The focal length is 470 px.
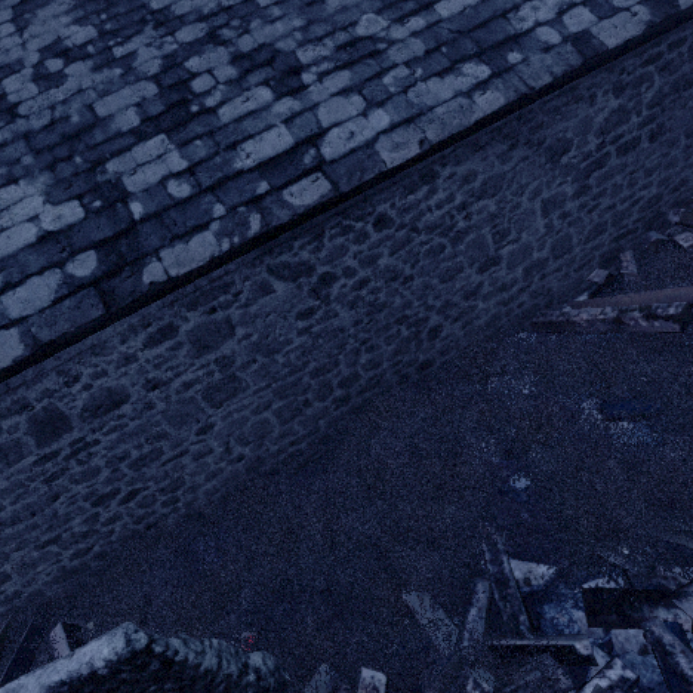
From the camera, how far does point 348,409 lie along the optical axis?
19.0 feet

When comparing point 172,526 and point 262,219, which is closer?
point 262,219

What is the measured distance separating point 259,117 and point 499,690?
5227mm

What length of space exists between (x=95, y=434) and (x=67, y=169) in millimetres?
2582

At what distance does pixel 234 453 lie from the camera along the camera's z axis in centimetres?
537

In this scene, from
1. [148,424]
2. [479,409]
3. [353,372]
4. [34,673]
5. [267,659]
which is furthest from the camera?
[353,372]

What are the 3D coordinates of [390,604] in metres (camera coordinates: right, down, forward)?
(0.35, 2.11, 3.73)

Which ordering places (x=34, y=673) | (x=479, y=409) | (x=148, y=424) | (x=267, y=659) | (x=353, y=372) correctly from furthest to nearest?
(x=353, y=372) > (x=479, y=409) > (x=148, y=424) > (x=267, y=659) > (x=34, y=673)

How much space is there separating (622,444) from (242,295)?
374 cm

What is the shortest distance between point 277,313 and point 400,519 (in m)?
2.38

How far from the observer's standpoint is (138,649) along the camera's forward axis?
107 inches

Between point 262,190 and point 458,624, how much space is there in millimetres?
4087

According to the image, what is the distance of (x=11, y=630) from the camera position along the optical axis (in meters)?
4.83

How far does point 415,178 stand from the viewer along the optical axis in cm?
502

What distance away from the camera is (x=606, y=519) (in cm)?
386

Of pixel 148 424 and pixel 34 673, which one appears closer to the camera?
pixel 34 673

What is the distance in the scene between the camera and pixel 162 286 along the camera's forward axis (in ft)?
13.9

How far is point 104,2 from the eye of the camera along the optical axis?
5258mm

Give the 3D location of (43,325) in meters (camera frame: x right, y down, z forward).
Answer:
(-2.63, -0.17, 4.05)

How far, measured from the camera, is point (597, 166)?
232 inches

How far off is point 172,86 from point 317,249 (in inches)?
86.2

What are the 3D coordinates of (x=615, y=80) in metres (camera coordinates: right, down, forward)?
(2.94, -2.89, 5.53)

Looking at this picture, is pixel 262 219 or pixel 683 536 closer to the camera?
pixel 683 536
